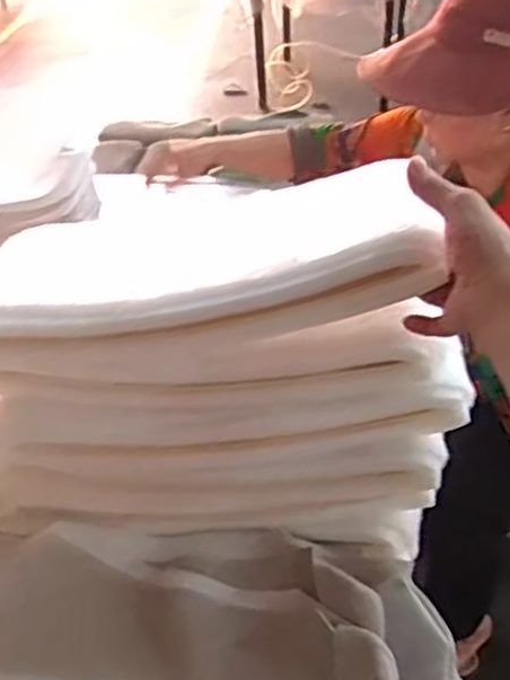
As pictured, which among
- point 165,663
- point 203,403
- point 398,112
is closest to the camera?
point 165,663

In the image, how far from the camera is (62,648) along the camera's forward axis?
708 millimetres

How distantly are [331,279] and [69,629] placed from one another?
40.1 cm

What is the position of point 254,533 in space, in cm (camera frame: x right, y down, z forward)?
(-0.1, 20.0, 80.5)

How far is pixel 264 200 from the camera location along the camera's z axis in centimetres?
81.3

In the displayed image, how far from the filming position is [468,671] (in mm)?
1565

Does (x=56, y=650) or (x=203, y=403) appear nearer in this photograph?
(x=56, y=650)

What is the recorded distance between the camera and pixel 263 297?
0.692m

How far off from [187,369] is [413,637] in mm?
321

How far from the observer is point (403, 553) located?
0.811m

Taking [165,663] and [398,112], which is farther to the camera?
[398,112]

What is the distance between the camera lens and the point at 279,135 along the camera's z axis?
142.6 cm

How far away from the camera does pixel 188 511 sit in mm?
810

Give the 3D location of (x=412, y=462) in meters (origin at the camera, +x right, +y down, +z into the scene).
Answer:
(0.151, 0.119, 0.760)

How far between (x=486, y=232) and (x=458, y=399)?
0.742 feet

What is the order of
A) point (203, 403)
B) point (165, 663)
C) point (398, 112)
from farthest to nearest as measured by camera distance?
point (398, 112) → point (203, 403) → point (165, 663)

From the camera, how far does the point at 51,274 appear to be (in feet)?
2.569

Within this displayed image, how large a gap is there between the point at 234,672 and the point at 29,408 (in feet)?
1.047

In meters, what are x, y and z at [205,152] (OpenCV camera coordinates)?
(-0.090, -0.339, 1.440)

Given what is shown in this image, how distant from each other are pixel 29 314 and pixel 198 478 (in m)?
0.240

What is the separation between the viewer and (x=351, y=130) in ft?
4.583

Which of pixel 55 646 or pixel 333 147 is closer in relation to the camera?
pixel 55 646

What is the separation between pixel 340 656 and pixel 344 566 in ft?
0.325
